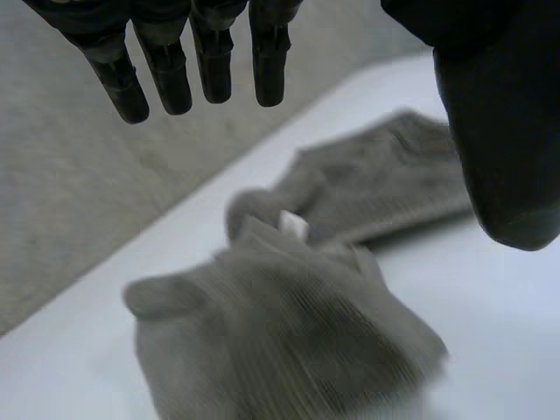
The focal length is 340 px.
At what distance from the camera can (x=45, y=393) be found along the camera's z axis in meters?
0.373

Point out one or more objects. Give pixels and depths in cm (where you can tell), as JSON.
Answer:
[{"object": "towel", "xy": [289, 351]}, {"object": "tag", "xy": [295, 224], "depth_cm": 31.9}]

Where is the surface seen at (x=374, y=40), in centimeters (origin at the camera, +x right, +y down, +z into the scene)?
(26.5, -48.6, 96.1)

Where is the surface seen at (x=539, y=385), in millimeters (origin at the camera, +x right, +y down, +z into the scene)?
(137, 91, 180)

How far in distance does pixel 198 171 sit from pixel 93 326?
36.7 cm

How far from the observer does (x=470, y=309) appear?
23.3 centimetres

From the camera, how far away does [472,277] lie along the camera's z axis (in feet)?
0.826

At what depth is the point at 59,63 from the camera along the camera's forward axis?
0.552 metres

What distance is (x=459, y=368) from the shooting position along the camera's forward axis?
0.206 metres

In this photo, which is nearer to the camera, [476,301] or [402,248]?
[476,301]

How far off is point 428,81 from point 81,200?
2.155 feet

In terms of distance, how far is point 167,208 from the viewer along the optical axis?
2.274 ft

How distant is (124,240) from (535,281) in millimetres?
633

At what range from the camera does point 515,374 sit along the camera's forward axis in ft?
0.621

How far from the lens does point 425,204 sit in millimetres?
296

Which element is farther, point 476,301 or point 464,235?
point 464,235

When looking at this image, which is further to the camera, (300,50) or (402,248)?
(300,50)

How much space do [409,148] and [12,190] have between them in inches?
23.60
